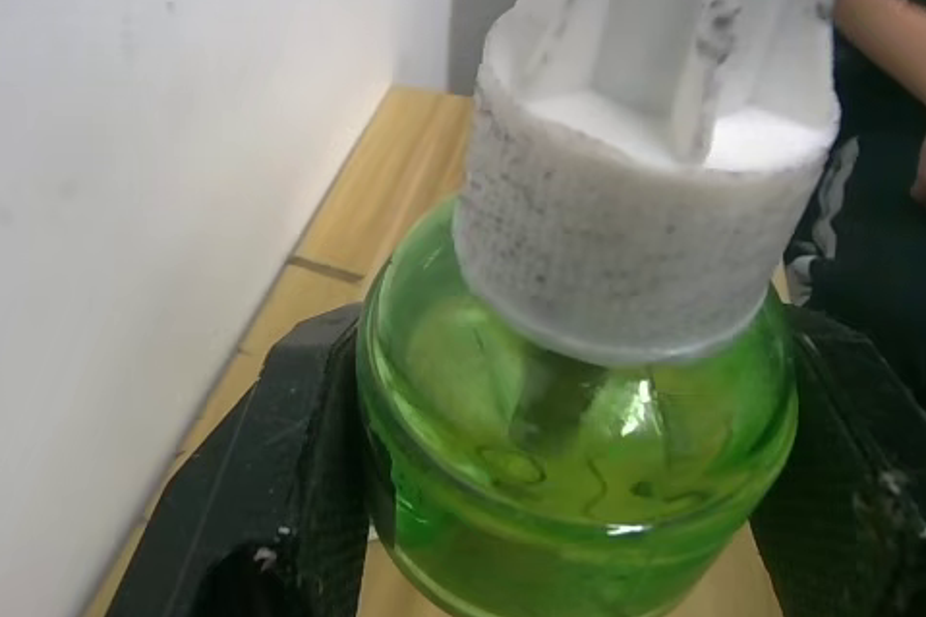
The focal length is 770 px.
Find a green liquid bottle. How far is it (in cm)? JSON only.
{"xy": [555, 496], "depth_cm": 6.2}
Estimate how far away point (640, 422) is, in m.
0.061
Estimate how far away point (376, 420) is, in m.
0.068
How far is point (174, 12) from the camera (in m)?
0.295
